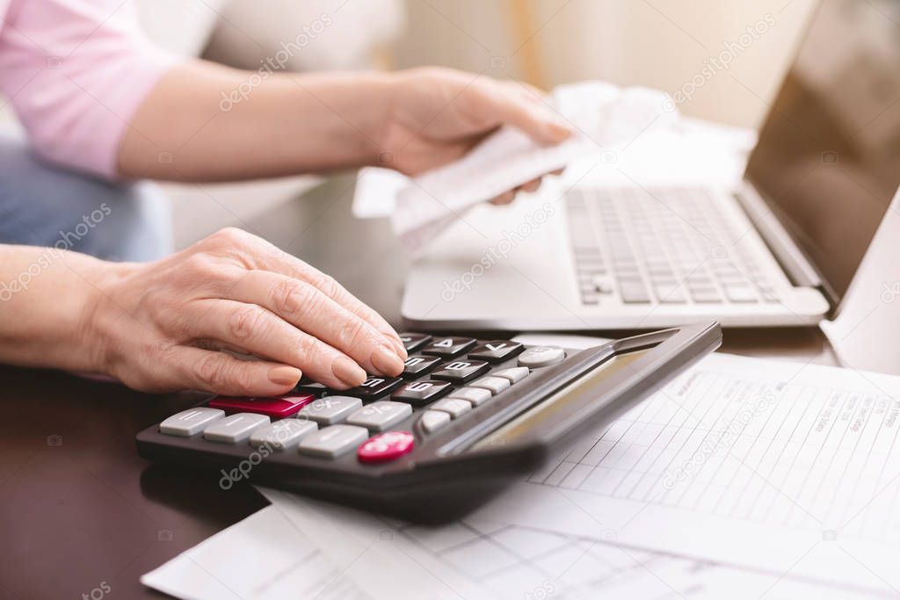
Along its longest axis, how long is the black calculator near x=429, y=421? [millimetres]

181 mm

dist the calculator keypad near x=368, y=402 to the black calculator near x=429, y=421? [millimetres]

33 mm

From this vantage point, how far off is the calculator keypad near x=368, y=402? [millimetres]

400 mm

